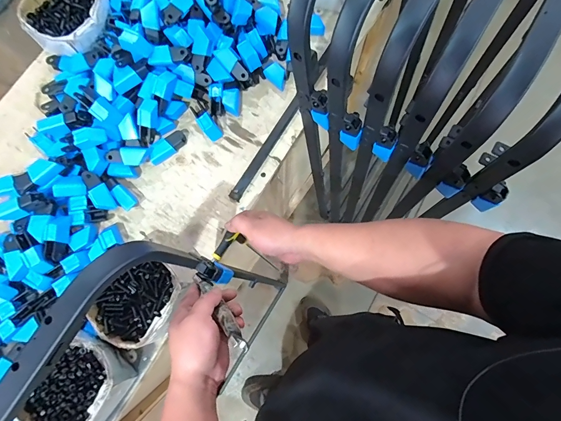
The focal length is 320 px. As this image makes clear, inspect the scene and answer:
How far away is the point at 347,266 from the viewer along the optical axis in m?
0.431

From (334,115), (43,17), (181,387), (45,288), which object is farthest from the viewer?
(43,17)

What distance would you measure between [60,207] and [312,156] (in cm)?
57.1

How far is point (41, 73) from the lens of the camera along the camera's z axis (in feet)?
2.497

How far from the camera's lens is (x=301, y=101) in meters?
0.587

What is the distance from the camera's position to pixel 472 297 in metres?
0.343

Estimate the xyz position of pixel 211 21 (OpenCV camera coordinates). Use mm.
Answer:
(-148, -407, 689)

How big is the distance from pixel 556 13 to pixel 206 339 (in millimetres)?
548

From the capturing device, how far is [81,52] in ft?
2.271

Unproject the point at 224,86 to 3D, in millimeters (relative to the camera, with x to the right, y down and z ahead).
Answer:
(-122, -268, 693)

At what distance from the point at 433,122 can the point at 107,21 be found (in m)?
0.721

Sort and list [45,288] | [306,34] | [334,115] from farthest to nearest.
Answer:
[45,288], [334,115], [306,34]

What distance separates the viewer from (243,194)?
66.3cm

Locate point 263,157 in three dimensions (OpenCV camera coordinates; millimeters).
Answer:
(-37, -113, 681)

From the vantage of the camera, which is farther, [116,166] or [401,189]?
[401,189]

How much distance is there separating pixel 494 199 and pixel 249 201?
435mm

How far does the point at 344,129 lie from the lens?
56.2 cm

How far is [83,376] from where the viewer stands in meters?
0.564

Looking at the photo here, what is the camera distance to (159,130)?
0.680 metres

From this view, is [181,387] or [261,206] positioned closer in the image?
[181,387]

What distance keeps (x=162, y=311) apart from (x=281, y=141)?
405 mm

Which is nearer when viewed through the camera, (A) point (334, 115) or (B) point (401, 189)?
(A) point (334, 115)

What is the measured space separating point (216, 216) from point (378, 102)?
37.5 centimetres
